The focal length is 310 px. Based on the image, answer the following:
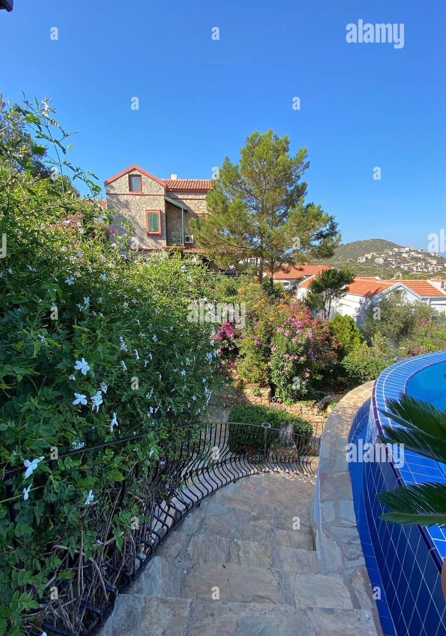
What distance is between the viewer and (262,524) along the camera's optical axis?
10.1ft

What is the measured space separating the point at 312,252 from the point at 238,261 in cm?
357

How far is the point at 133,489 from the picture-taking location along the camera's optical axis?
1730 mm

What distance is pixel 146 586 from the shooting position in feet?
6.22

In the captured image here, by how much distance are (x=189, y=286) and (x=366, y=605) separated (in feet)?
13.1

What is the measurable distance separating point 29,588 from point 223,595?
1.49m

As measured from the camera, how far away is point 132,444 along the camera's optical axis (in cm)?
171

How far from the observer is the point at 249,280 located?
1162 centimetres

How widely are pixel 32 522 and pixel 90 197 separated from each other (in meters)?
2.03

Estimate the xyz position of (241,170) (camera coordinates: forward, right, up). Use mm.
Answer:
(14874, 837, 6848)

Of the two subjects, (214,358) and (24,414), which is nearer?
(24,414)

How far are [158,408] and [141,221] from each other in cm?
1916

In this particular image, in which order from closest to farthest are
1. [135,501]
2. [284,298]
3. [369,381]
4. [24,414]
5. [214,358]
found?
1. [24,414]
2. [135,501]
3. [214,358]
4. [369,381]
5. [284,298]

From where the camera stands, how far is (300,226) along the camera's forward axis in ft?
46.8

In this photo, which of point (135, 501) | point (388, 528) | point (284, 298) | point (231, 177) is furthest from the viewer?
point (231, 177)

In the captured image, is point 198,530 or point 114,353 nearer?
point 114,353

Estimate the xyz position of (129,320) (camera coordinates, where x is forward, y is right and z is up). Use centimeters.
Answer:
(213, -66, -2)

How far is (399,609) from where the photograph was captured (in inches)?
78.8

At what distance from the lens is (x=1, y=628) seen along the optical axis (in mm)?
885

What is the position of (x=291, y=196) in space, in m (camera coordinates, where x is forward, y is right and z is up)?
(14.95, 3.22, 5.66)

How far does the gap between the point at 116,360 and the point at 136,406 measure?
1.27 feet

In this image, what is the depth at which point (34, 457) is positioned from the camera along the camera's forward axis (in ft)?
3.52

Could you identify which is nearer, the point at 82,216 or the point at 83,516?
the point at 83,516
